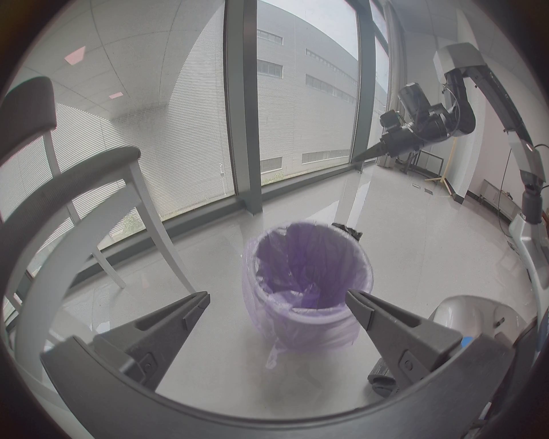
What's the camera depth reading for the point at x=397, y=200? No need to be exact.
=> Roughly 950 millimetres.
What's the camera depth reading for the point at x=177, y=284? No need to be exact.
=> Roughly 434 millimetres.
What's the camera depth reading for the point at x=292, y=159? No need to be exact.
=> Roughly 988 millimetres.
